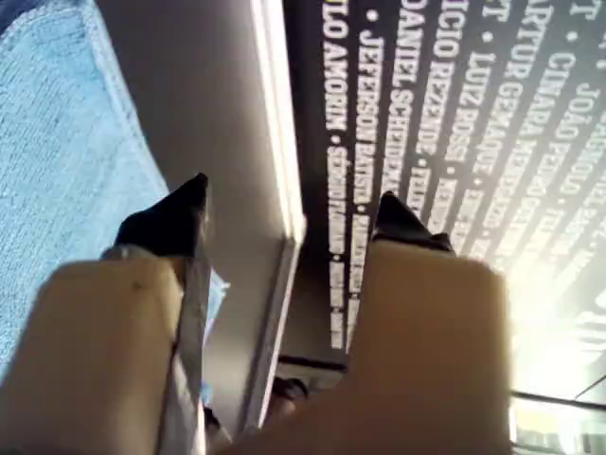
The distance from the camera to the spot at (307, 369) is 163 cm.
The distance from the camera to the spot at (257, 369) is 76 cm.
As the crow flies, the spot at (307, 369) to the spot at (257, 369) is 91 cm.
